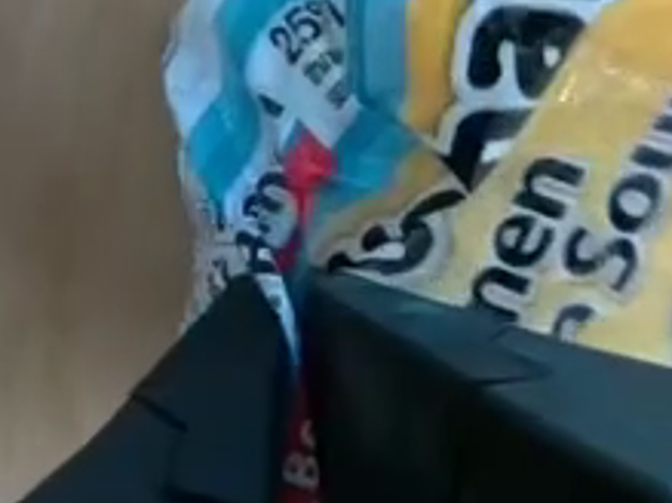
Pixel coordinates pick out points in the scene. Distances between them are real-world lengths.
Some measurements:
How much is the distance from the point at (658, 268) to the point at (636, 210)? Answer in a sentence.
As the crow flies, the point at (658, 268) to the point at (636, 210) is 7 mm.

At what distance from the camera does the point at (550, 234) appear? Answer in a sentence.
In this image, the depth of the point at (550, 234) is roughly 102 mm.

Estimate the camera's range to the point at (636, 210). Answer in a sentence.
In camera coordinates, the point at (636, 210) has a depth of 104 mm.

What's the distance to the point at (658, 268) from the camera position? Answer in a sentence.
The depth at the point at (658, 268) is 107 mm.

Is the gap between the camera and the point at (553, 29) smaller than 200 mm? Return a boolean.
true

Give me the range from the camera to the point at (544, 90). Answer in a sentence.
From the lens, the point at (544, 90) is about 97 mm away.

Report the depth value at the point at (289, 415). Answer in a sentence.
The depth of the point at (289, 415) is 91 mm.

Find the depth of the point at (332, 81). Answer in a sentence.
Relative to the camera, the point at (332, 81) sits at a depth of 97 mm.

